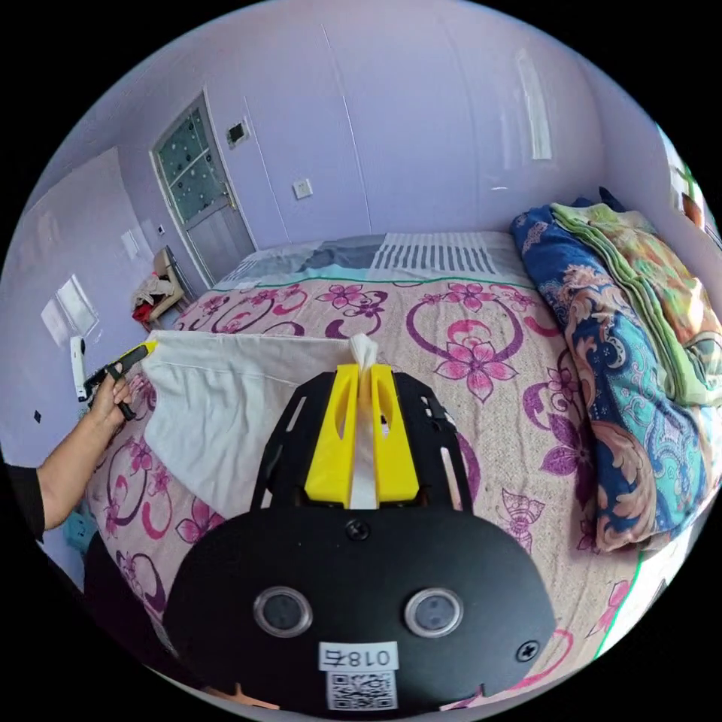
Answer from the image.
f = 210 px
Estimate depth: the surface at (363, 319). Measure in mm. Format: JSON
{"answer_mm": 458}
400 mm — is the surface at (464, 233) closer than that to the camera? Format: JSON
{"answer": false}
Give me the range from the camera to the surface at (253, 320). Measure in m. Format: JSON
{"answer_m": 0.55}
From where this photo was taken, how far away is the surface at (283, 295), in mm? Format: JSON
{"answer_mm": 616}
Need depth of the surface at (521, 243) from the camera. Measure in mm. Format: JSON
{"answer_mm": 521}
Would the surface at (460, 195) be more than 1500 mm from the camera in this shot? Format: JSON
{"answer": false}
